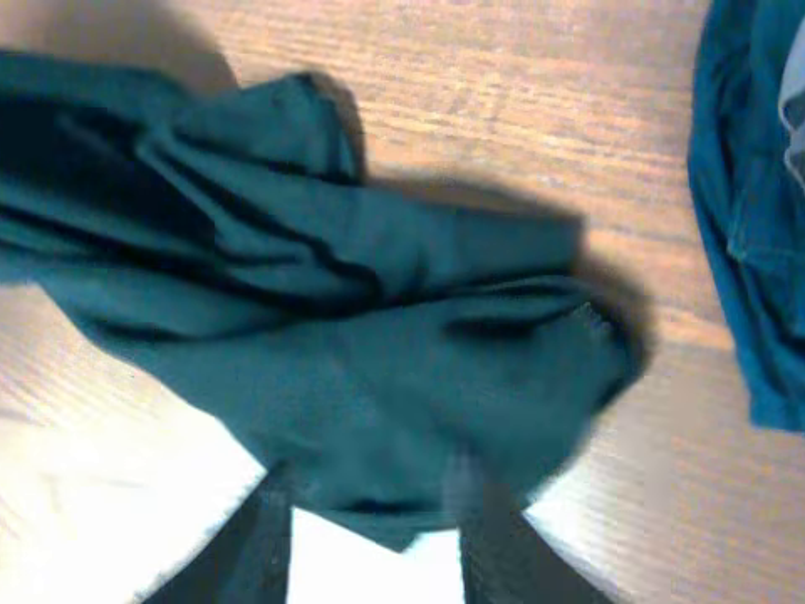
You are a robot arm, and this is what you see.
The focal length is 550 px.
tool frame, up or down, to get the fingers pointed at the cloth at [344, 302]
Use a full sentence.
In the gripper's frame, pointing straight at the cloth at [344, 302] requires the gripper to move down.
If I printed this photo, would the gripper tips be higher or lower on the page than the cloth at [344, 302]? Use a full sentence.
The gripper tips are lower in the photo.
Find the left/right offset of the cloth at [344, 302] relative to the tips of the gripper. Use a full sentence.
The horizontal offset in the image from the tool tip to the cloth at [344, 302] is 1.6 centimetres to the left.
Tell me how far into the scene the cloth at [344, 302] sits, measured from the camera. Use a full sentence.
The distance between the lens and the cloth at [344, 302] is 30.8 centimetres.
